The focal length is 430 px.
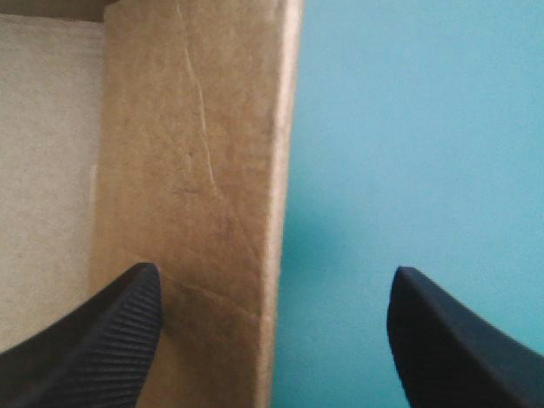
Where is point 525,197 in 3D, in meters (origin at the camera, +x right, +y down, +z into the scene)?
(0.121, -0.003, 0.208)

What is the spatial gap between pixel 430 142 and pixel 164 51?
0.133 metres

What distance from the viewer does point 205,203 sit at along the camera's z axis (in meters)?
0.112

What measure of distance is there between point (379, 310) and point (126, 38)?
0.159 meters

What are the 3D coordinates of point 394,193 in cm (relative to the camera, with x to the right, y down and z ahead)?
(5.8, -0.5, 20.4)

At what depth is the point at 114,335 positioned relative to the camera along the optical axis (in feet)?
0.302

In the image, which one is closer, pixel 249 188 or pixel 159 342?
pixel 249 188

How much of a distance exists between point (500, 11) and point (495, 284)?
0.130 metres

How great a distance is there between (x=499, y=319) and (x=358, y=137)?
0.361ft

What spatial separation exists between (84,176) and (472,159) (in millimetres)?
181

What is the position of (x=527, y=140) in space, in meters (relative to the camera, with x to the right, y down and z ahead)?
(0.122, -0.030, 0.206)

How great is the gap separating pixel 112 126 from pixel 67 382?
112 millimetres

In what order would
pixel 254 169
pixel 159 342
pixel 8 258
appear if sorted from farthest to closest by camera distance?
1. pixel 8 258
2. pixel 159 342
3. pixel 254 169

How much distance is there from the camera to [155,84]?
0.437 feet

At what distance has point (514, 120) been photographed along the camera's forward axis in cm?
20.5

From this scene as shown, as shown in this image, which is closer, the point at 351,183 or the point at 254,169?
the point at 254,169

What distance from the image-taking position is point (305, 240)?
0.667 feet

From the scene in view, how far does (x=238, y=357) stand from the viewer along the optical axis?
0.339ft

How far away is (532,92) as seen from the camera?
8.08 inches

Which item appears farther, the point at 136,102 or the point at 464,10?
the point at 464,10

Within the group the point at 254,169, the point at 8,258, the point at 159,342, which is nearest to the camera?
the point at 254,169

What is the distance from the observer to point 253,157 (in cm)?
9.5

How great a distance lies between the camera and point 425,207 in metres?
0.205
